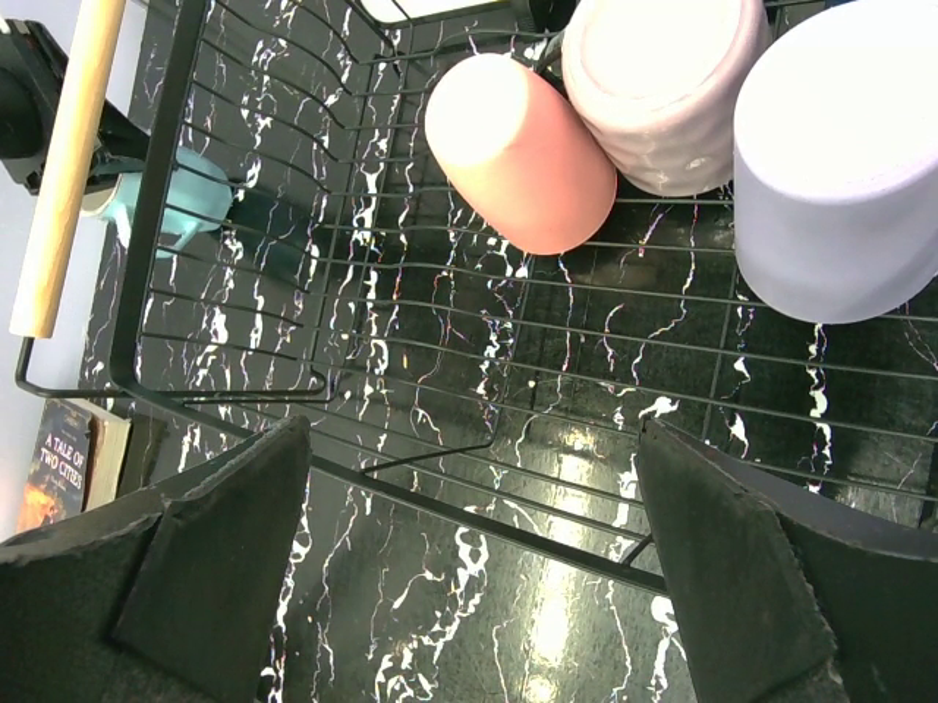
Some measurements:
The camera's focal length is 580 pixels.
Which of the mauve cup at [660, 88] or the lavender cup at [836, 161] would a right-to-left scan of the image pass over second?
The mauve cup
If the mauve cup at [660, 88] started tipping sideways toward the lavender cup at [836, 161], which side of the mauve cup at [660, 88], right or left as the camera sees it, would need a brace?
Right
